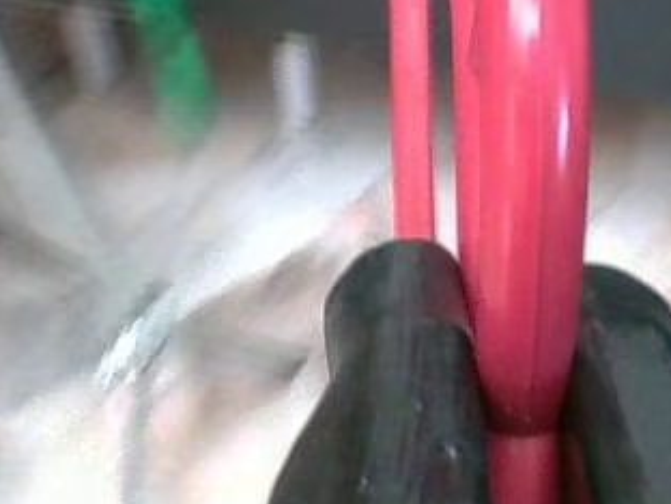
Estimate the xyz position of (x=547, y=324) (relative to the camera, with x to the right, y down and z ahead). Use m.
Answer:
(0.017, 0.006, 0.071)

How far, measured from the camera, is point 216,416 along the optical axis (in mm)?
1033

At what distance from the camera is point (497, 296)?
0.072m

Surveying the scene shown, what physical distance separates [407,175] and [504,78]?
52 millimetres

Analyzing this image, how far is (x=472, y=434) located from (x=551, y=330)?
0.037 feet

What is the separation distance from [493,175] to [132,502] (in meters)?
0.962

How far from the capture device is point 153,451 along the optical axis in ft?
3.302

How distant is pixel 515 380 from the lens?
72 millimetres

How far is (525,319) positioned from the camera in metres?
0.071

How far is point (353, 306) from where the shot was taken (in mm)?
80

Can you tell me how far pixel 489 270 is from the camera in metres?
0.072

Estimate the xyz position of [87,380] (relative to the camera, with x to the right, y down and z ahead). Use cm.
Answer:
(-29.1, 15.0, 107.9)

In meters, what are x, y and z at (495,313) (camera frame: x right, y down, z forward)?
(0.013, 0.005, 0.072)

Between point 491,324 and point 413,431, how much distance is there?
0.042 feet

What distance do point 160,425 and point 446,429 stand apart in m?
1.003

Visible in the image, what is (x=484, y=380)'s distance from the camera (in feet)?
0.242

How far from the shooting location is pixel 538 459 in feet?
0.241

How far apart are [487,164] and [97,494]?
38.51 inches
